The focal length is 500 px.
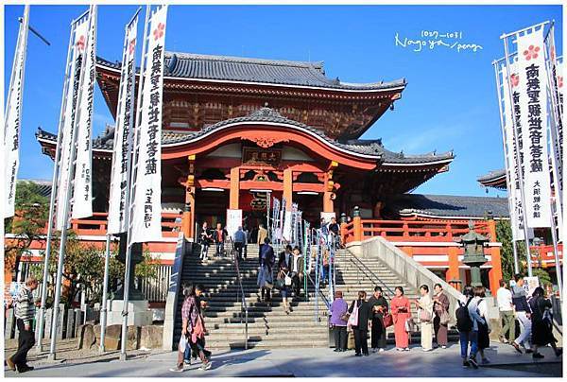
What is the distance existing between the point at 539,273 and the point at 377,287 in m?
14.4

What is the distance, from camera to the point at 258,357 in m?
9.33

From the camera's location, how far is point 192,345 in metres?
8.07

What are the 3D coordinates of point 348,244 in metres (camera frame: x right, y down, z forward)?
(2.53, 2.08, 19.39)

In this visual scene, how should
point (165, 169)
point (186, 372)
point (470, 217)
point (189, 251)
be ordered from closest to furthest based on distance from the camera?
point (186, 372)
point (189, 251)
point (165, 169)
point (470, 217)

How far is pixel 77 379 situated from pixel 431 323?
692 cm

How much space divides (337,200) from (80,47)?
48.4ft

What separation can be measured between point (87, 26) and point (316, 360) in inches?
338

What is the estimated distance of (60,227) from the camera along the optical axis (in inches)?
409

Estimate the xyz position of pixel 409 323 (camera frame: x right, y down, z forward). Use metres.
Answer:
(2.67, 2.81, 10.49)

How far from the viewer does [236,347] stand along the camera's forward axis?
10.6m

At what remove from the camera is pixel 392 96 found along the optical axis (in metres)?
24.4

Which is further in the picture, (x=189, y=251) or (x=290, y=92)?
(x=290, y=92)

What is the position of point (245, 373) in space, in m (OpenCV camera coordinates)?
(-0.59, 2.80, 7.59)

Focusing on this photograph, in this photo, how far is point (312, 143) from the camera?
20656 millimetres

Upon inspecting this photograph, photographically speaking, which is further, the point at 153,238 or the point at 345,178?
the point at 345,178

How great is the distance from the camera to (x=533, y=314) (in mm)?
8812

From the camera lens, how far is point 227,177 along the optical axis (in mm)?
21016

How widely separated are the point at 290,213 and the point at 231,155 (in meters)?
3.82

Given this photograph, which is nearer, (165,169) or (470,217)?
(165,169)

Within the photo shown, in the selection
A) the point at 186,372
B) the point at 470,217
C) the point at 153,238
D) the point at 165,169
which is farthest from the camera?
the point at 470,217

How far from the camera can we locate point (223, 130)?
2005cm

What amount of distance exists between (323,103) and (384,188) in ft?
16.6
